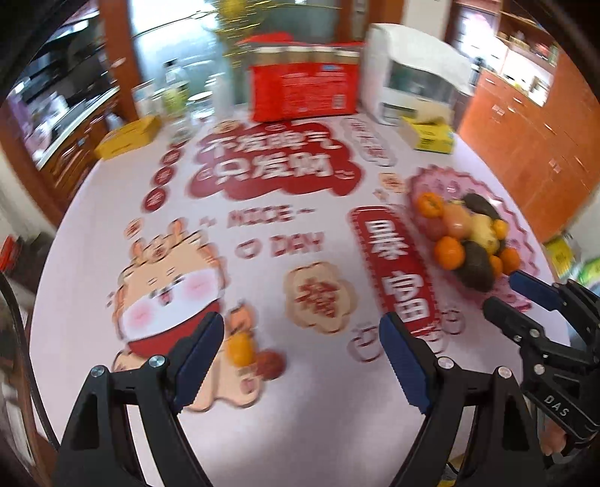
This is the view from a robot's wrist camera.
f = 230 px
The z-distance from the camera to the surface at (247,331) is 24.8cm.
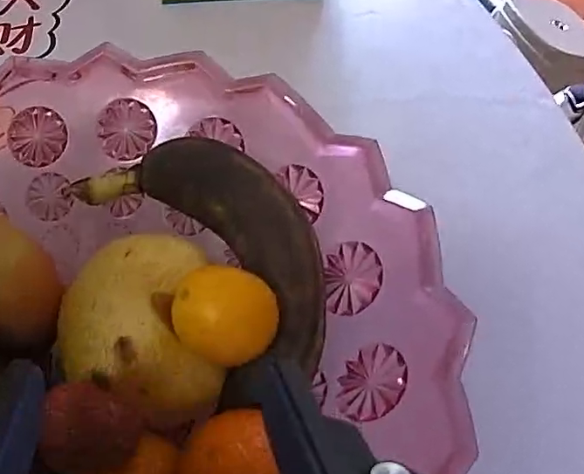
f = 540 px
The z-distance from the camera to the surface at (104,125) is 23.5cm.
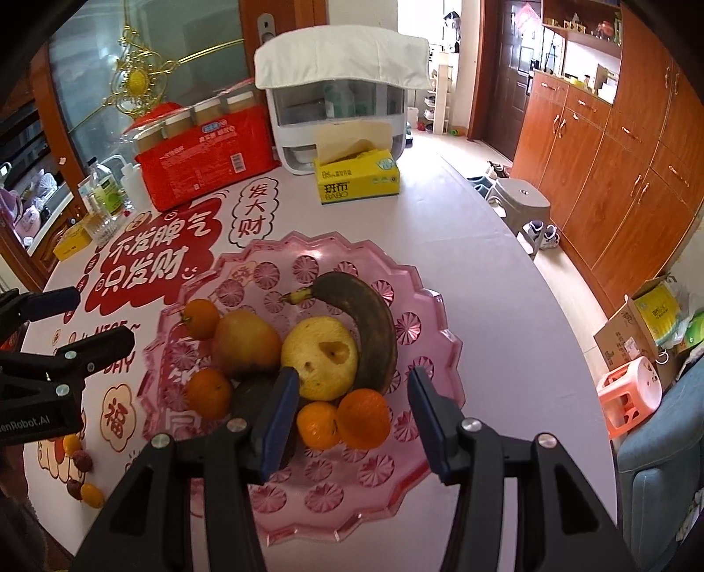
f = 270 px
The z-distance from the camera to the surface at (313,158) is 46.2cm.
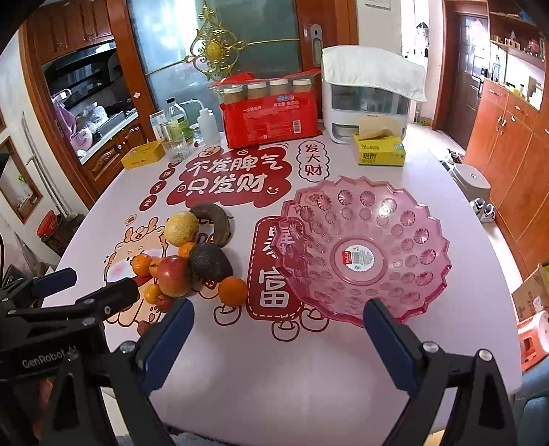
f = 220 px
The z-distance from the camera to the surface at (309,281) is 29.4cm.
